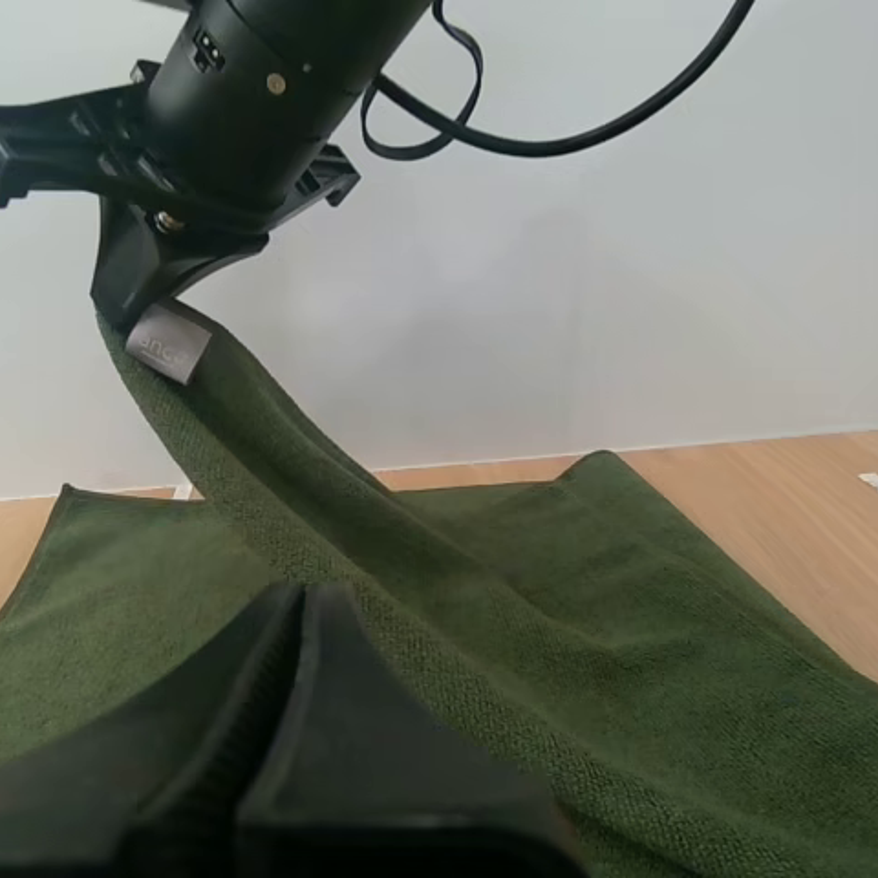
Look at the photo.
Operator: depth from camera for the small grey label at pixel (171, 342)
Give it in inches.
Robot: I'd say 11.1 in.
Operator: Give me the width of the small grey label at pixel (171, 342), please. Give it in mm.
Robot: It's about 27 mm across.
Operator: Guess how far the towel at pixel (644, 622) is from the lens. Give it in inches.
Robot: It's 13.2 in away.
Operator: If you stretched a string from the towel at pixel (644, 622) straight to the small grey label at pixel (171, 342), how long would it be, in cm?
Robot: I get 25.0 cm.
